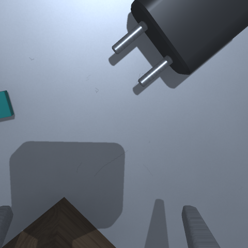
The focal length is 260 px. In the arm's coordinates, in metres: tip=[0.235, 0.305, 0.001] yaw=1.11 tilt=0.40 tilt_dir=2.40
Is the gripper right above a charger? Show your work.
Charger: pixel (187, 30)
Going straight down, the gripper lands at: (95, 176)
Offset right in the image: about 0.038 m
Offset up in the image: about 0.074 m
Image right, in the arm's axes = (cos(yaw), sin(yaw)) = (cos(1.11), sin(1.11)) = (0.445, 0.896)
Image up, in the arm's axes = (-sin(yaw), cos(yaw)) = (-0.896, 0.445)
Move = offset right * image right + offset up * image up = 0.038 * (0.445, 0.896) + 0.074 * (-0.896, 0.445) = (-0.049, 0.067) m
Target = tip + move = (0.235, 0.305) + (-0.049, 0.067) = (0.186, 0.372) m
Distance to move = sqrt((-0.049)^2 + 0.067^2) = 0.083 m
Lined up (within 0.02 m)? 0.083 >= 0.02, so no
